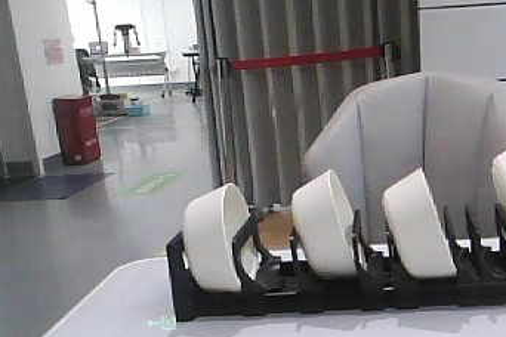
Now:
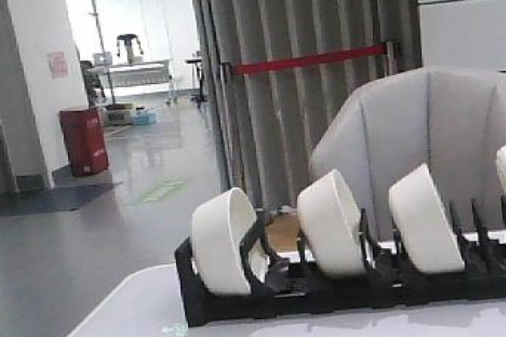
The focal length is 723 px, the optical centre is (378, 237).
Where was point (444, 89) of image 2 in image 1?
[441, 94]
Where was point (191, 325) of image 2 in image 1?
[179, 320]
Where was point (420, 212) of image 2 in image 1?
[414, 216]
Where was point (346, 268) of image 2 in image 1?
[338, 269]
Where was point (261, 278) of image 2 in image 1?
[252, 276]
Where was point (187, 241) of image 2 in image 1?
[179, 235]
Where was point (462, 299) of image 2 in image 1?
[452, 305]
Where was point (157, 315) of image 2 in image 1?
[145, 308]
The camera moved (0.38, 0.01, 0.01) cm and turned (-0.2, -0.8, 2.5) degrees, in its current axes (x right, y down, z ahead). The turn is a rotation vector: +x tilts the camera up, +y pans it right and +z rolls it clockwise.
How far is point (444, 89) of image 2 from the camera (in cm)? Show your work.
Same point in image 1: (441, 94)
Lens distortion: small
With the camera's turn undone = (441, 94) rotated by (0.2, 0.8, -2.5) degrees = (445, 88)
Disparity in x = 445 - 444 = 1 px, too small to triangulate
Depth by eye ≈ 158.8 cm
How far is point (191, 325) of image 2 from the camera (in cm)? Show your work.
Same point in image 1: (179, 320)
Lens distortion: small
With the camera's turn undone = (179, 320) rotated by (0.2, 0.8, -2.5) degrees = (194, 325)
Disparity in x = 194 - 191 = 3 px, too small to triangulate
Depth by eye ≈ 72.5 cm
